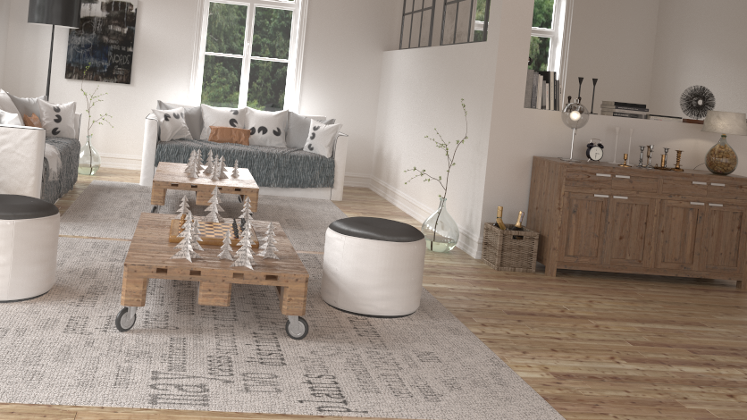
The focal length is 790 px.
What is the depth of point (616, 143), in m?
5.512
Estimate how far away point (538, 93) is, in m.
5.675
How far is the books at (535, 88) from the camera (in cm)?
567.6
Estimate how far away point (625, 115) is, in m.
5.762
